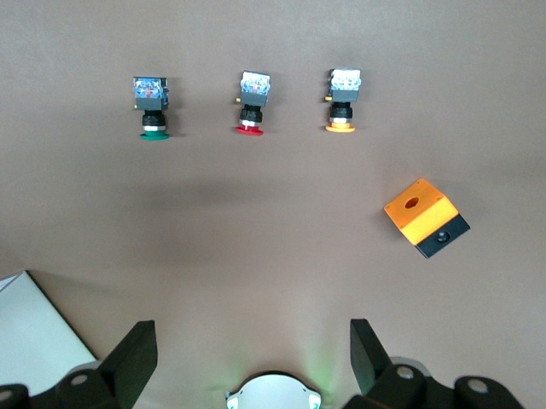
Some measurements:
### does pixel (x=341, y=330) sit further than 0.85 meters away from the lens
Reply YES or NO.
NO

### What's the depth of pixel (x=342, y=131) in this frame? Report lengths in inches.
16.7

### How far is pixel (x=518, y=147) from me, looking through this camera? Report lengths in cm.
46.7

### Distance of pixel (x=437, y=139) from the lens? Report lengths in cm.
46.2

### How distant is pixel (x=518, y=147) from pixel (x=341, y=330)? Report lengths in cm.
40.8

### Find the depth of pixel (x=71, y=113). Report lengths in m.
0.443

